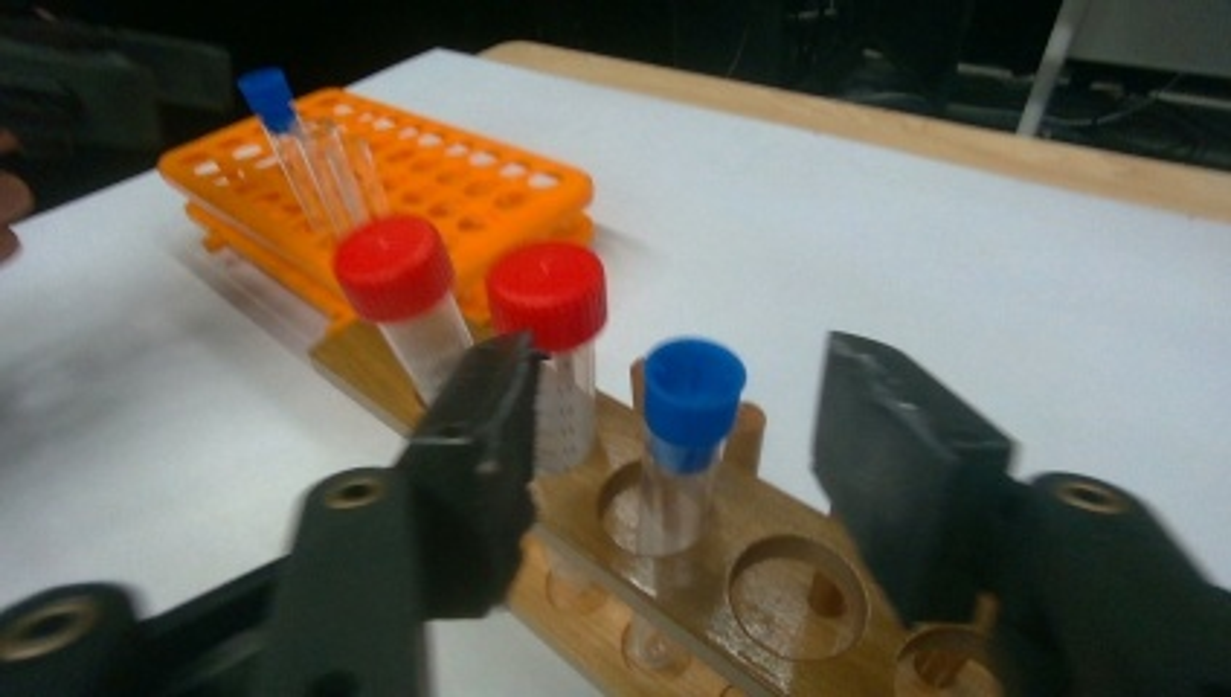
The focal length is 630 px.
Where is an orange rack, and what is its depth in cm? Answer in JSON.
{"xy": [500, 198], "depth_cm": 29.9}
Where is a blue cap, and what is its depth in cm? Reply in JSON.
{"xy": [262, 82], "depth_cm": 23.3}
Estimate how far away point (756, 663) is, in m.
0.102
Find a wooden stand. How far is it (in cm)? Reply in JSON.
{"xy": [767, 602], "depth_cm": 11.3}
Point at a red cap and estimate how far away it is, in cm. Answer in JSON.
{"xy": [544, 283], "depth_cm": 10.5}
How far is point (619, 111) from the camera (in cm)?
46.9
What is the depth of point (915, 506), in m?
0.070
